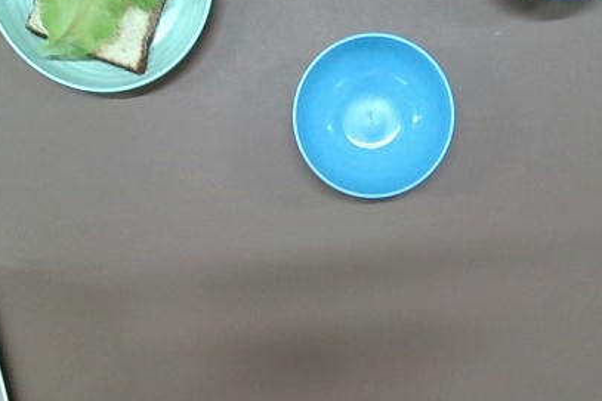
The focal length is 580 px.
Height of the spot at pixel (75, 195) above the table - 0 in
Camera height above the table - 21 in
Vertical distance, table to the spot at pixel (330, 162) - 1 in
